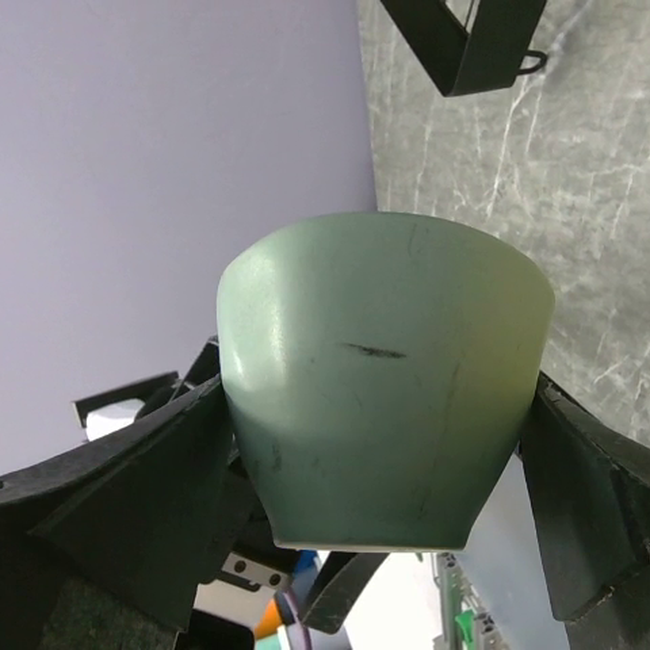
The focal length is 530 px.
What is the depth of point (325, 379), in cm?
10.3
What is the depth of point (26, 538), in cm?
6.2
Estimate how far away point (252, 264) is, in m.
0.114
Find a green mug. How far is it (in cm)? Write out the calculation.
Position in the image: (382, 335)
Endpoints: (385, 213), (385, 549)
Span in pixels = 549 - 213 = 336 px
True span: about 6.8 cm
Distance = focal length * true span / span in pixels = 530 * 6.8 / 336 = 10.7 cm
